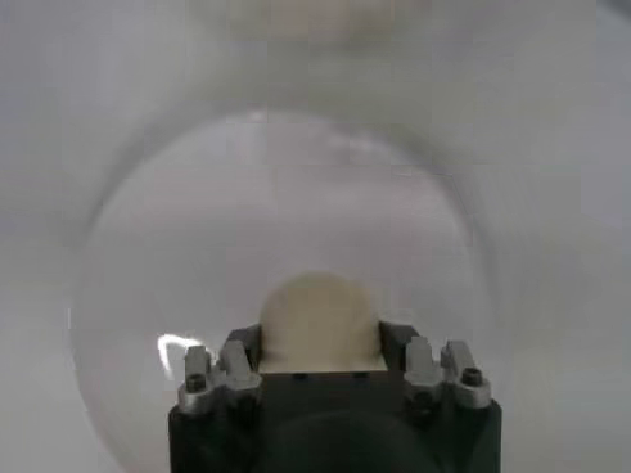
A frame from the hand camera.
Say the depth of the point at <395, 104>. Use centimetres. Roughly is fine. approx. 37 cm
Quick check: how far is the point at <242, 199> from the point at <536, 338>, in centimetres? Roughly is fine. approx. 27 cm
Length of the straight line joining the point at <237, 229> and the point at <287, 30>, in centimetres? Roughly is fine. approx. 18 cm
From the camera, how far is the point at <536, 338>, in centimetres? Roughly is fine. approx. 36 cm
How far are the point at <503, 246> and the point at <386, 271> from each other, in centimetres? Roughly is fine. approx. 10 cm
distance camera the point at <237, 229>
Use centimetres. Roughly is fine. approx. 35 cm
